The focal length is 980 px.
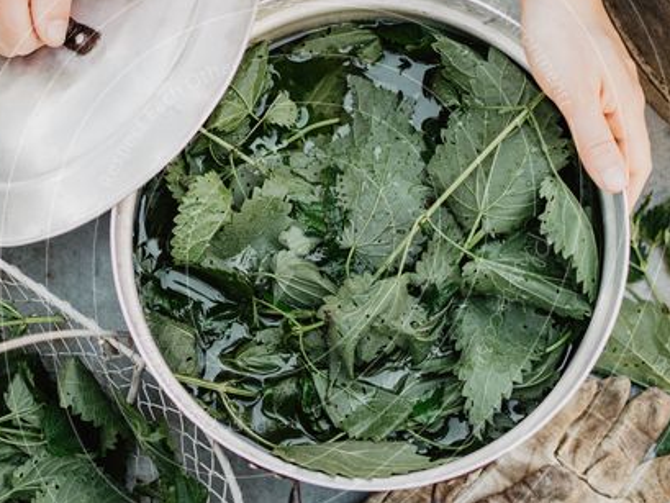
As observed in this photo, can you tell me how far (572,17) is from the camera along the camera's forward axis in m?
0.44

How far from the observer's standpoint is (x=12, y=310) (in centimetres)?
49

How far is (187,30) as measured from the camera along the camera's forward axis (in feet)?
1.38

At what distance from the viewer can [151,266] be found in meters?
0.47

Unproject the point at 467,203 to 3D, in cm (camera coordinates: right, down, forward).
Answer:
(6, -2, 45)

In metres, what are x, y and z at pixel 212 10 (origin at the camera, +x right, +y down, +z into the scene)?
(-0.05, -0.10, 0.42)

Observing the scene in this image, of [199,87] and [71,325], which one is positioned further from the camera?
[71,325]

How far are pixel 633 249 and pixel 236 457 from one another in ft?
0.79

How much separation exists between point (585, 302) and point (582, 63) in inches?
4.2

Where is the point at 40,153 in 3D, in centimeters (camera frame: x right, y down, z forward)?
(-13, -4, 42)

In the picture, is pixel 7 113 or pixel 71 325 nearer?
pixel 7 113

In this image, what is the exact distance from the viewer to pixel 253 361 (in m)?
0.47

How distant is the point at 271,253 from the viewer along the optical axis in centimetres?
46

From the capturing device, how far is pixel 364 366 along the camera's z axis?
468mm

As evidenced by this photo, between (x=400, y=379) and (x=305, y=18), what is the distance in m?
0.18

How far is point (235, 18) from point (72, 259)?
195 mm

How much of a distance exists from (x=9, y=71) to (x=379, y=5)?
172 mm

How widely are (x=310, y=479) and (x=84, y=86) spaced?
19cm

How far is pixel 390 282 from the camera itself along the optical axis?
45 cm

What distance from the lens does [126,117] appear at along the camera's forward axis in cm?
42
